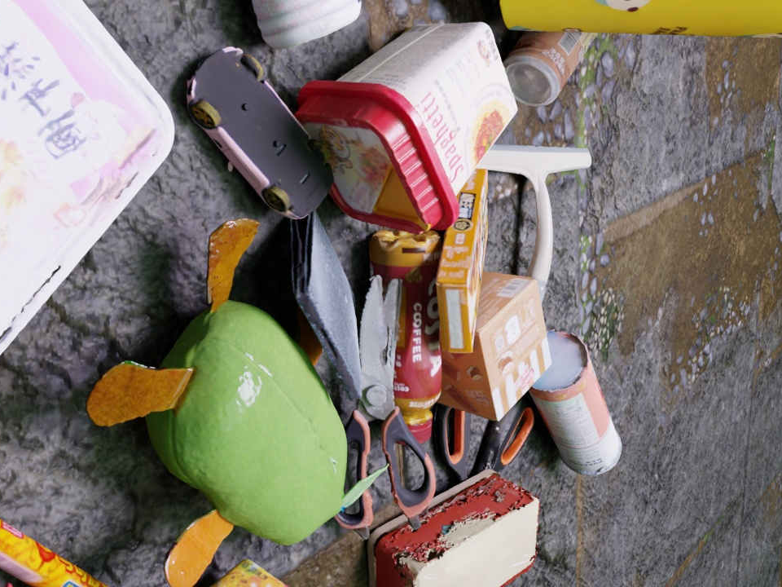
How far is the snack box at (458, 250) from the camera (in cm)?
61.3
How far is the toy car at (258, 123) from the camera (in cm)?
49.2
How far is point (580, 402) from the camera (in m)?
0.762
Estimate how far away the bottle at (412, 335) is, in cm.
61.3
